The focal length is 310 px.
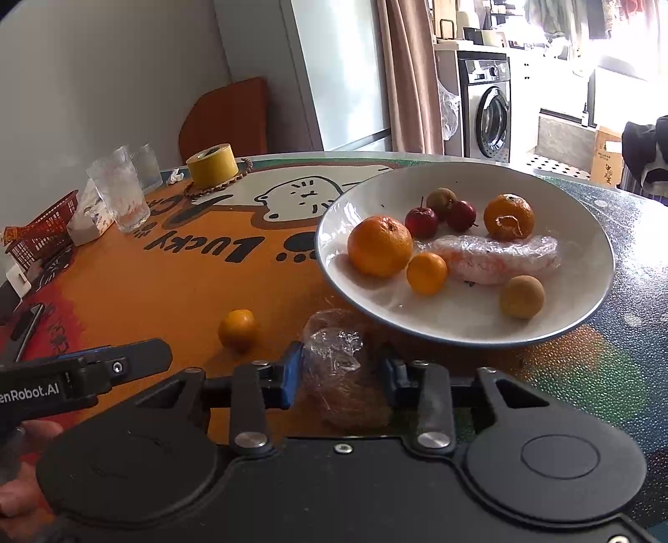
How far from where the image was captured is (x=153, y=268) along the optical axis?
0.959 ft

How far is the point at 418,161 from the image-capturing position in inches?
14.96

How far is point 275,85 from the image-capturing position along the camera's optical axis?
2.895 ft

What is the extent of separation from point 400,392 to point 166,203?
499 millimetres

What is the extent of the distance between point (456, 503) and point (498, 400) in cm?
3.6

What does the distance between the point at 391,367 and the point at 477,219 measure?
181 mm

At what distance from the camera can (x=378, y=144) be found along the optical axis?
1055 millimetres

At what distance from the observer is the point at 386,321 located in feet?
0.412

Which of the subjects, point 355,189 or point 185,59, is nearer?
point 355,189

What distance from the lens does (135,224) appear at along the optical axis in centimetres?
39.1

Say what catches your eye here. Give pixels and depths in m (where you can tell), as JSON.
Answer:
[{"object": "white bowl", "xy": [585, 301], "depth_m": 0.127}, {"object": "phone", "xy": [27, 330]}, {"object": "small orange", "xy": [238, 330], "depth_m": 0.180}, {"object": "red basket", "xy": [38, 230]}, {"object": "plastic-wrapped fruit", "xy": [334, 347], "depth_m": 0.127}]

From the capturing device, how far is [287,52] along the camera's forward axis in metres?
0.758

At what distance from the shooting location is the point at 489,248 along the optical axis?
0.579ft

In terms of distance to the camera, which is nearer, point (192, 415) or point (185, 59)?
point (192, 415)

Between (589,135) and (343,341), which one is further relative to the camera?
(589,135)

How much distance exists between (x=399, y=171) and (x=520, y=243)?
0.415ft

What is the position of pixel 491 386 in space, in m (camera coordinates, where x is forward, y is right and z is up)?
(0.075, 0.041, -0.031)

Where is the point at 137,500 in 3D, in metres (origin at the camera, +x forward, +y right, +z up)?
(0.033, -0.034, -0.037)
